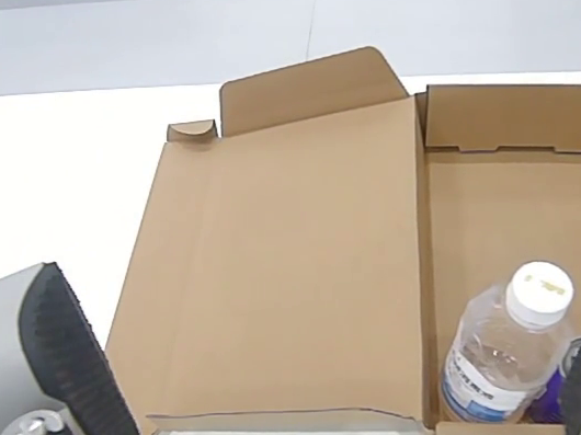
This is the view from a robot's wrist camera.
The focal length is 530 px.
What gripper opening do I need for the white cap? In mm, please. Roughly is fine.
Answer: 31 millimeters
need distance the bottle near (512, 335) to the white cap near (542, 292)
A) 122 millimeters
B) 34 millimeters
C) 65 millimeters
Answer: B
